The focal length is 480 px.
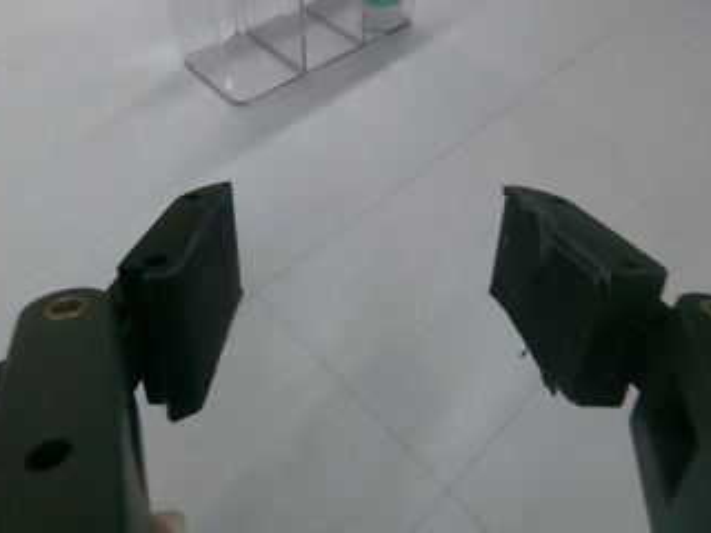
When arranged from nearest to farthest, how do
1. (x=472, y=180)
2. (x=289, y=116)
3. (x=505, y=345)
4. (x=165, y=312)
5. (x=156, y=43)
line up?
(x=165, y=312), (x=505, y=345), (x=472, y=180), (x=289, y=116), (x=156, y=43)

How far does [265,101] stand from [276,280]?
10.9 centimetres

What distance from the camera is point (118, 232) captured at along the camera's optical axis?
0.20m

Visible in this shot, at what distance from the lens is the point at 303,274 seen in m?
0.19

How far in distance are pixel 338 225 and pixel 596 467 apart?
12.4 cm

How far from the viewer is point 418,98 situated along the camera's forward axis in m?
0.25

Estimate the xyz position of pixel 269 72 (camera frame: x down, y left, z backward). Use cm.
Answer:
(-9.8, 4.4, -24.2)

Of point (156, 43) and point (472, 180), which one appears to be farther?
point (156, 43)

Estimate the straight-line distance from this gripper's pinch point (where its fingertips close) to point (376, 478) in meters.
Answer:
0.08

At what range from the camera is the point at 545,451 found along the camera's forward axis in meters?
0.15

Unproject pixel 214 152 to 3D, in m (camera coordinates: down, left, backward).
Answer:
(-0.054, 0.067, -0.224)

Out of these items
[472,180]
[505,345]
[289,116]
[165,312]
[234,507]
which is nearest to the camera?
[165,312]

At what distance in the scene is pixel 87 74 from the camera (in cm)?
25.7

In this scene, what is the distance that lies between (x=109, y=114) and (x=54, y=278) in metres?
0.10

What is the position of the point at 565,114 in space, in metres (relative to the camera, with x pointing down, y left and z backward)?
(-0.075, -0.103, -0.241)

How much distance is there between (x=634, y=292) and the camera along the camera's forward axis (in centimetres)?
8.0

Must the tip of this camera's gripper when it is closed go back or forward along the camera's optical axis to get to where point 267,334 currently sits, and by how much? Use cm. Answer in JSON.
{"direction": "forward", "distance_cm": 6.3}

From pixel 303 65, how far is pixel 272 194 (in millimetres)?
85

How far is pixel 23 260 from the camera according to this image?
0.19m

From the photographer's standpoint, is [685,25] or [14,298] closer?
[14,298]

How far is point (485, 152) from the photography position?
225 millimetres

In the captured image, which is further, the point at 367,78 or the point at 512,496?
the point at 367,78

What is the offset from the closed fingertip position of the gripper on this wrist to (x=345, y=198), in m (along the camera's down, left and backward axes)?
(-0.025, 0.005, -0.102)

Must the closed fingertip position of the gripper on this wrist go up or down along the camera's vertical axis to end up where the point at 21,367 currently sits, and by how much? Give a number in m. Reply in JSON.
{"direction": "down", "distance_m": 0.018}

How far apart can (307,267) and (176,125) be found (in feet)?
0.36

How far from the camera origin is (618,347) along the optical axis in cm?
8.5

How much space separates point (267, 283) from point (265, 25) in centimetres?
12.5
